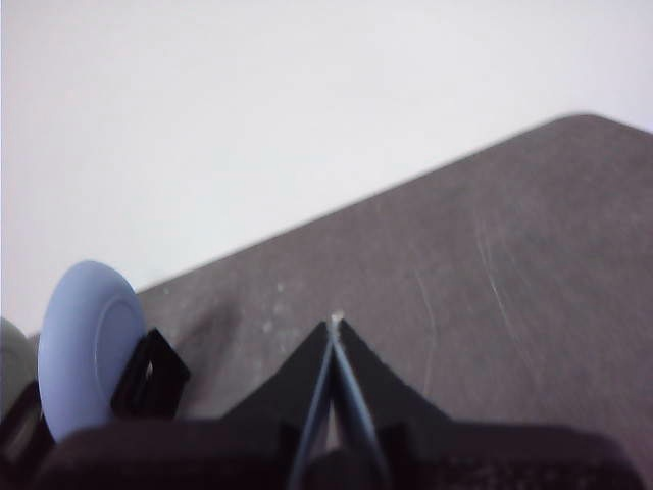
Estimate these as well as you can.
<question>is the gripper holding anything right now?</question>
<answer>no, the gripper doesn't appear to be holding anything.</answer>
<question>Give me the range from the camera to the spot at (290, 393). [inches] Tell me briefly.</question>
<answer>Close to 3.4 in.</answer>
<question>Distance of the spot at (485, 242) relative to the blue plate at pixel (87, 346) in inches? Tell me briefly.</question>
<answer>Somewhere around 17.1 in.</answer>
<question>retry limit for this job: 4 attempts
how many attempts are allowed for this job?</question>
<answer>up to 4 attempts are allowed.</answer>
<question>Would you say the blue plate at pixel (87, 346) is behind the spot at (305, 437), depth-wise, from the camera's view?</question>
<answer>yes</answer>
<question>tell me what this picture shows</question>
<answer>a tilted view past dark gripper fingers of a scuffed dark surface against a pale background, with a light blue round dish standing on edge in something black at the left.</answer>
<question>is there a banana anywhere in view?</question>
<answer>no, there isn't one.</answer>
